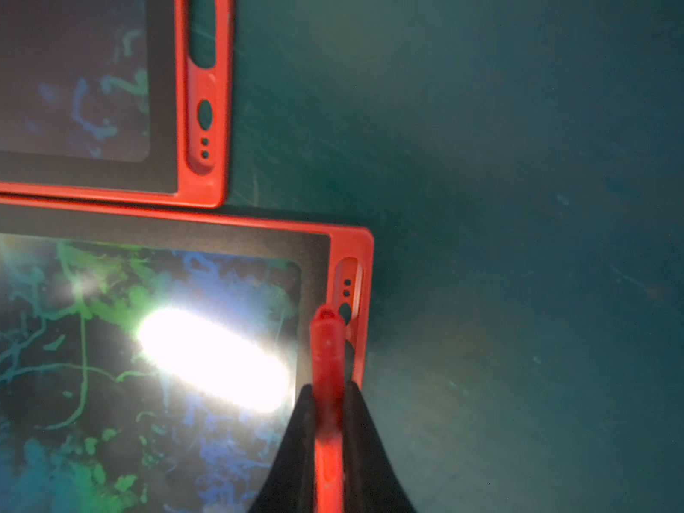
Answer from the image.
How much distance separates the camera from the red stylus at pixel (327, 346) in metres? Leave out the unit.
0.085
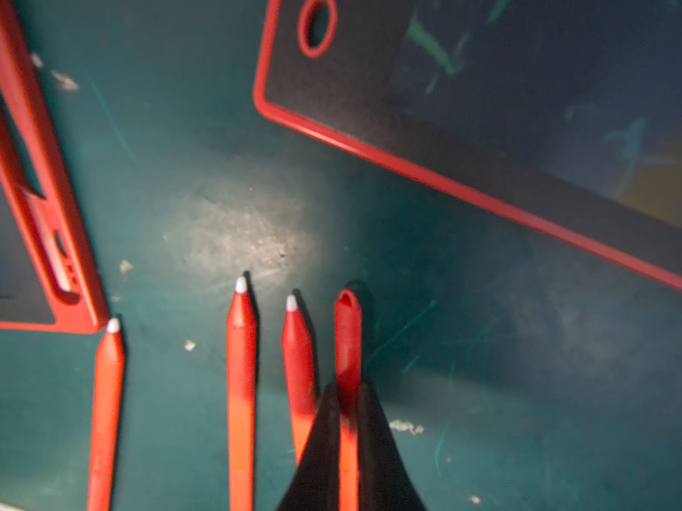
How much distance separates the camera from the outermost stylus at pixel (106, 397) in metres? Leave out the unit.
0.111
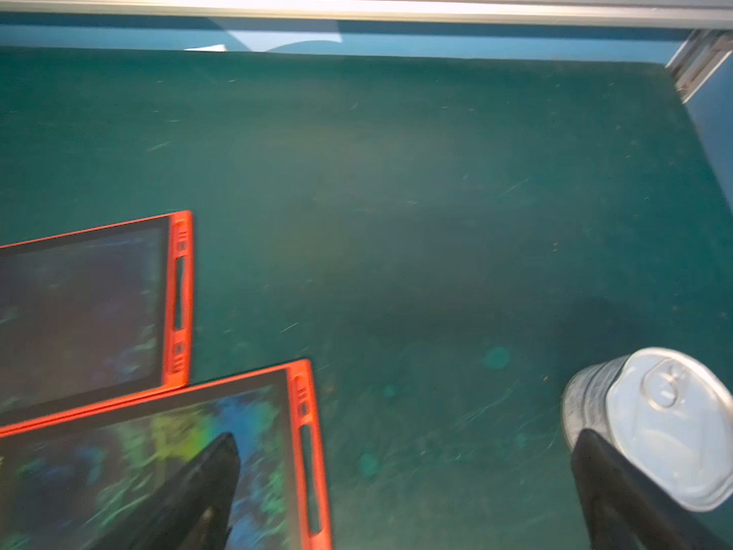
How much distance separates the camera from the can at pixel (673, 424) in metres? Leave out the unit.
0.182
